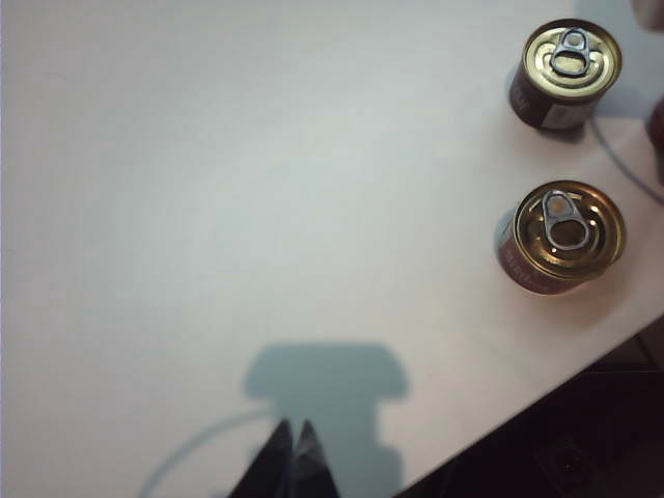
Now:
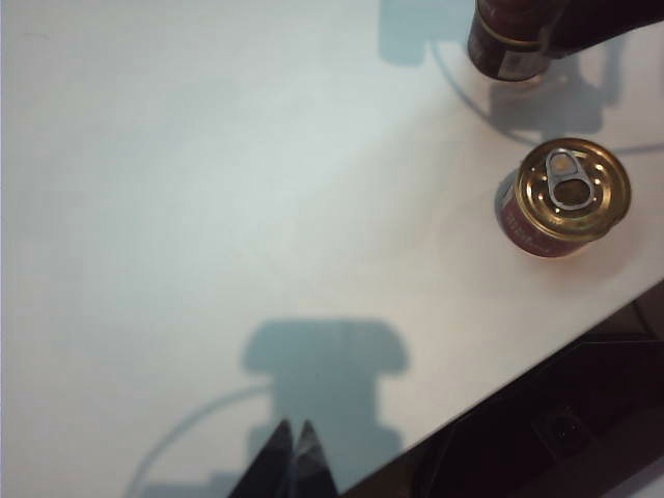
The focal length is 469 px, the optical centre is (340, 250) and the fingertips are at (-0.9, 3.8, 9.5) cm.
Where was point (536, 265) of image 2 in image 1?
[535, 302]
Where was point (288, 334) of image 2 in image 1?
[290, 359]
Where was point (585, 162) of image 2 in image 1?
[580, 204]
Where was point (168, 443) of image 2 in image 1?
[169, 468]
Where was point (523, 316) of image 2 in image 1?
[522, 352]
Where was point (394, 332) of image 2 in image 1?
[394, 357]
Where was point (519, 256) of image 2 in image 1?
[518, 293]
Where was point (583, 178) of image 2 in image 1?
[579, 220]
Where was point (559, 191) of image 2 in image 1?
[556, 231]
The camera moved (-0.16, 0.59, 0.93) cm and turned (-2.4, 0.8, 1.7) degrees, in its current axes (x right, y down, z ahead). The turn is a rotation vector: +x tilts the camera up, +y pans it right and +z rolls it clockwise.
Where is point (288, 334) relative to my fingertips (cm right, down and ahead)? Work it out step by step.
In image 1: (290, 359)
Lens distortion: small
Corrected for the turn = (290, 359) rotated by (2.4, -0.8, -1.7) degrees = (287, 340)
Shift in y = 340 - 334 = 6 px, too small to triangulate
Depth by eye ~ 26.3 cm
Right of the camera = (x - centre x) * depth / focal length = (288 - 340) * 26.3 / 469 = -2.9 cm
Down from the camera = (y - centre y) * depth / focal length = (334 - 250) * 26.3 / 469 = 4.7 cm
Offset = (right, down, depth) - fingertips = (-2.9, 4.7, 26.3) - (-0.9, 3.8, 9.5) = (-2.0, 0.9, 16.8) cm
Between the fingers? no
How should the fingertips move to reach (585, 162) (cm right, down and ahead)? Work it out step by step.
In image 1: (580, 204)
Lens distortion: small
Corrected for the turn = (580, 204) rotated by (2.4, -0.8, -1.7) degrees = (571, 177)
Shift in y = 177 - 162 = 15 px
Pixels from centre = 177 - 250 = -73 px
Depth = (focal length * move down - pixels from centre * move ahead) / shift = (469 * 0.59 - (-73) * 0.93) / 15 = (276.71 - (-67.89)) / 15 = 344.6 / 15 = 23.0 cm
Right of the camera = (x - centre x) * depth / focal length = (585 - 340) * 23.0 / 469 = 12.0 cm
Down from the camera = (y - centre y) * depth / focal length = (162 - 250) * 23.0 / 469 = -4.3 cm
Offset = (right, down, depth) - fingertips = (12.0, -4.3, 23.0) - (-0.9, 3.8, 9.5) = (12.9, -8.1, 13.5) cm
Between the fingers? no
